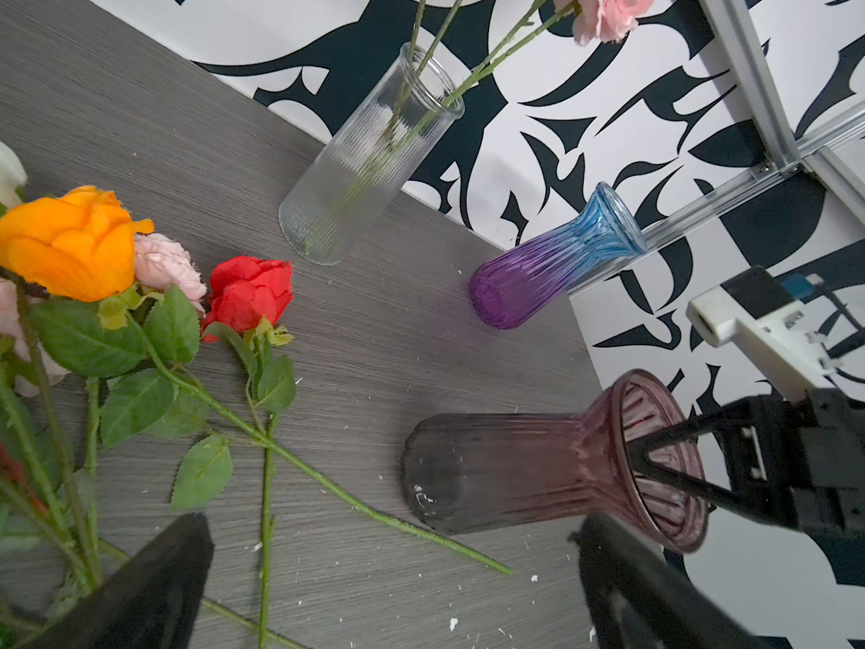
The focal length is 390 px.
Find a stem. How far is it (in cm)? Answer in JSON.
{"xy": [3, 614], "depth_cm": 18.0}
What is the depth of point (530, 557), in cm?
43.9
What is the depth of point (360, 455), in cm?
35.4
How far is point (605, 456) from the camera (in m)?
0.253
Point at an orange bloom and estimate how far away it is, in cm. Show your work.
Position in the image: (65, 245)
Edges: (46, 288), (86, 186)
Size in pixels = √((86 − 46)² + (288 − 186)²) = 110 px
Real size ≈ 5.6 cm
Distance = focal length × real size ÷ size in pixels = 390 × 5.6 ÷ 110 = 19.9 cm
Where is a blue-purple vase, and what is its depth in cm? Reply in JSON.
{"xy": [515, 284], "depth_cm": 55.0}
